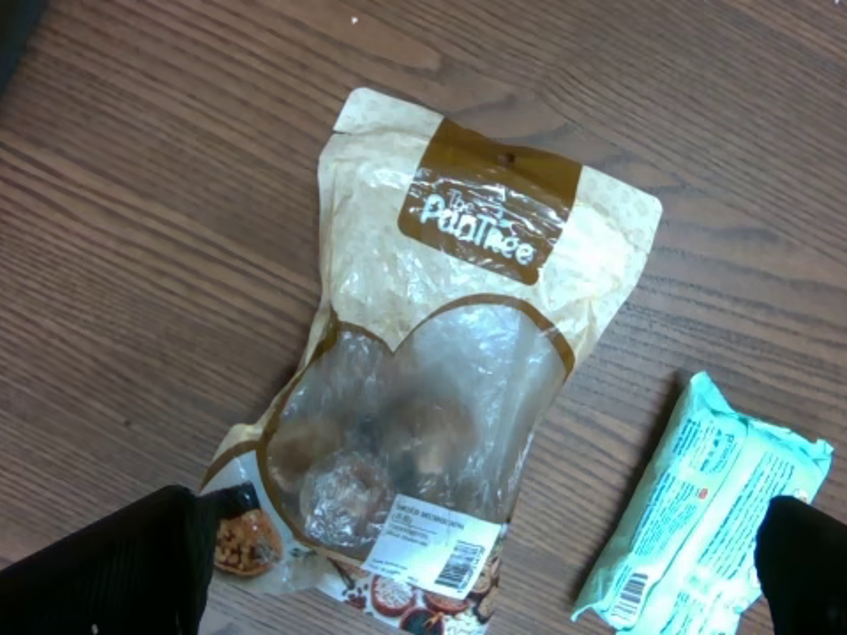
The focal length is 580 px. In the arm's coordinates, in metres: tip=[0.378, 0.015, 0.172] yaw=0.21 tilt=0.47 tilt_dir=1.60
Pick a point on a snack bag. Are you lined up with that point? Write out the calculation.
Snack bag: at (487, 239)
Where the gripper would land: (445, 400)
Offset right in the picture: about 0.018 m
Offset up in the picture: about 0.070 m
Picture right, in the arm's axes = (cos(yaw), sin(yaw)) = (cos(0.21), sin(0.21)) = (0.978, 0.208)
Picture up, in the arm's axes = (-sin(yaw), cos(yaw)) = (-0.208, 0.978)
Move = offset right * picture right + offset up * picture up = 0.018 * (0.978, 0.208) + 0.070 * (-0.208, 0.978) = (0.003, 0.072) m
New position = tip + move = (0.378, 0.015) + (0.003, 0.072) = (0.381, 0.087) m
Distance to move = sqrt(0.003^2 + 0.072^2) = 0.072 m
Lined up (within 0.02 m)? 0.072 >= 0.02, so no
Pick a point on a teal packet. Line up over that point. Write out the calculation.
Teal packet: at (673, 584)
Where the gripper would land: (445, 400)
Offset right in the picture: about 0.106 m
Offset up in the picture: about -0.087 m
Picture right, in the arm's axes = (cos(yaw), sin(yaw)) = (cos(0.21), sin(0.21)) = (0.978, 0.208)
Picture up, in the arm's axes = (-sin(yaw), cos(yaw)) = (-0.208, 0.978)
Move = offset right * picture right + offset up * picture up = 0.106 * (0.978, 0.208) + (-0.087) * (-0.208, 0.978) = (0.122, -0.063) m
New position = tip + move = (0.378, 0.015) + (0.122, -0.063) = (0.500, -0.048) m
Distance to move = sqrt(0.122^2 + (-0.063)^2) = 0.137 m
Lined up before the move (within 0.02 m)? 0.137 >= 0.02, so no
